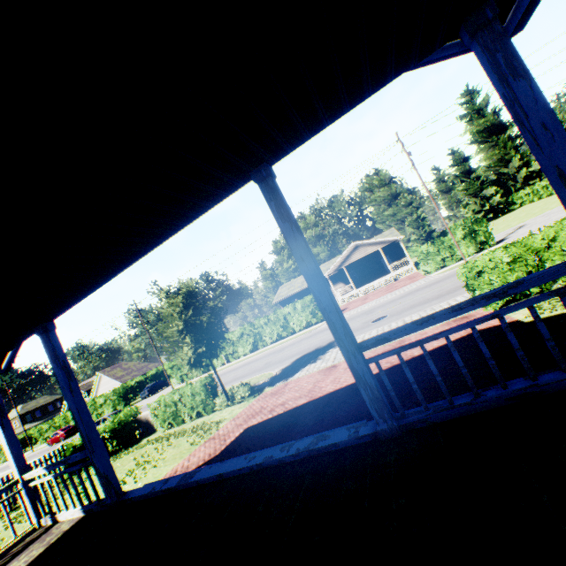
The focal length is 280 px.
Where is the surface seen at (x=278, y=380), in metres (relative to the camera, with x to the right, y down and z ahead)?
(-0.25, 5.01, 14.52)

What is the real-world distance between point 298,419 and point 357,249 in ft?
103

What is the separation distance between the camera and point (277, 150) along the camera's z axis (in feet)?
10.7

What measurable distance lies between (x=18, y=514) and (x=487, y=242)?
32551 mm

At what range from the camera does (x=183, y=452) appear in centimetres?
931

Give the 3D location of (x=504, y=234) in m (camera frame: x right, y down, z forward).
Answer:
(22.09, -4.81, 28.22)

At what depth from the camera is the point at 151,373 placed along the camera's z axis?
2175 inches

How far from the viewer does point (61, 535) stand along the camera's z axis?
4867 millimetres

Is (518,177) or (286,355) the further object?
(518,177)

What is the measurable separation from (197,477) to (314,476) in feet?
7.21

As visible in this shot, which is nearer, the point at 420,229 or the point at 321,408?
the point at 321,408

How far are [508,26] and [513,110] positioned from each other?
113 cm

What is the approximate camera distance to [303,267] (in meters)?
3.36

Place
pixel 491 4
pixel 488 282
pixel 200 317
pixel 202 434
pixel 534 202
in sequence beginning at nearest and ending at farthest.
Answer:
pixel 491 4, pixel 488 282, pixel 202 434, pixel 200 317, pixel 534 202

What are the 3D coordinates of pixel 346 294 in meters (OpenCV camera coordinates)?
(8.34, 1.57, 37.31)

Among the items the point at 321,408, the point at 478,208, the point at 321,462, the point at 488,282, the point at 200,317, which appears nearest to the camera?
the point at 321,462

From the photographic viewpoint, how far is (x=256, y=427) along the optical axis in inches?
333

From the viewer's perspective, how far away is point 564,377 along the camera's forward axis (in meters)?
2.64

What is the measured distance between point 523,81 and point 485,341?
6190mm

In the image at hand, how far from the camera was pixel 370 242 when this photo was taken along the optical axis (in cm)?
3578

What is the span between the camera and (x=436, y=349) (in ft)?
26.6

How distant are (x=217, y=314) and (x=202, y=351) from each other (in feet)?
6.45

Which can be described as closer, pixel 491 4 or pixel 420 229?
pixel 491 4
